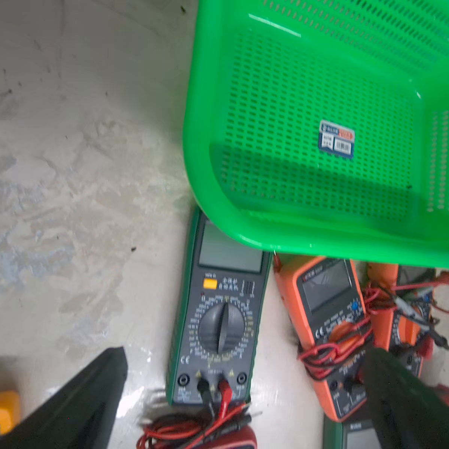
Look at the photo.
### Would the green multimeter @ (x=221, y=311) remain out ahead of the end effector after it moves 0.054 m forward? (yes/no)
Yes.

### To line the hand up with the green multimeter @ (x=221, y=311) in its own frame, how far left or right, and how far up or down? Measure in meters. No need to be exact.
0.02 to the left, 0.09 down

